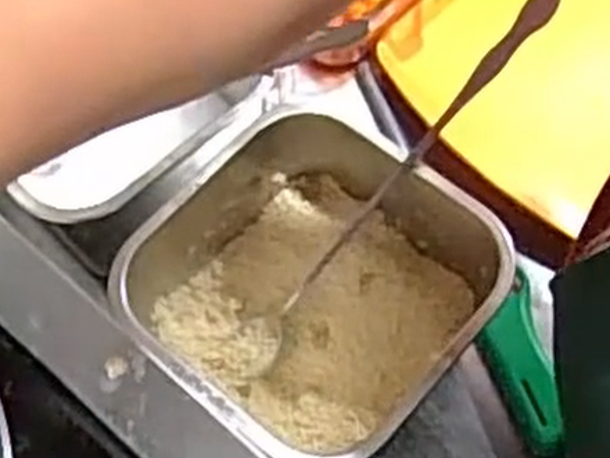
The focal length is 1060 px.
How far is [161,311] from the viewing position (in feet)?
1.78

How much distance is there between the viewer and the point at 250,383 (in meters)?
0.55

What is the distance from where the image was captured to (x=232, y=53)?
1.088 feet

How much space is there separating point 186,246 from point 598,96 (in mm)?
262

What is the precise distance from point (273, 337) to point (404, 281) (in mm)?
73

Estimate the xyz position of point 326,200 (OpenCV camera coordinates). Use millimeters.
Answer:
(12, -15, 574)

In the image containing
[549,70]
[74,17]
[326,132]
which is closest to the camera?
[74,17]

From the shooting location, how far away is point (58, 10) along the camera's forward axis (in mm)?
302

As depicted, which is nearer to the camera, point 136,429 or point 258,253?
point 136,429

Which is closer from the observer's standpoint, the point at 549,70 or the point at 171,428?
the point at 171,428

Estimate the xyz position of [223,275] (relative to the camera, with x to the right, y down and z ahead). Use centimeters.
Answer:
(-4.2, 2.4, 56.2)

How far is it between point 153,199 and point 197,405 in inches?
4.83

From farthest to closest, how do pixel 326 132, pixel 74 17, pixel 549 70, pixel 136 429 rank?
pixel 549 70, pixel 326 132, pixel 136 429, pixel 74 17

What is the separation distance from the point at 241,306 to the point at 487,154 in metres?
0.18

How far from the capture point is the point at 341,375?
545 mm

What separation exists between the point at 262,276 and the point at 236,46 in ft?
0.82

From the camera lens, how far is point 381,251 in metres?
0.56

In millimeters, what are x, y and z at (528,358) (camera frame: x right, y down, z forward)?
(118, 69, 554)

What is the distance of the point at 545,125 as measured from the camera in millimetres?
631

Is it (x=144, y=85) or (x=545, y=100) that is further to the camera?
(x=545, y=100)

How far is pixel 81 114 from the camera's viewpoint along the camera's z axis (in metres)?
0.31

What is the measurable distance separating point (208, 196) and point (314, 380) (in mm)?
110

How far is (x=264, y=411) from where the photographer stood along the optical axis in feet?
1.79
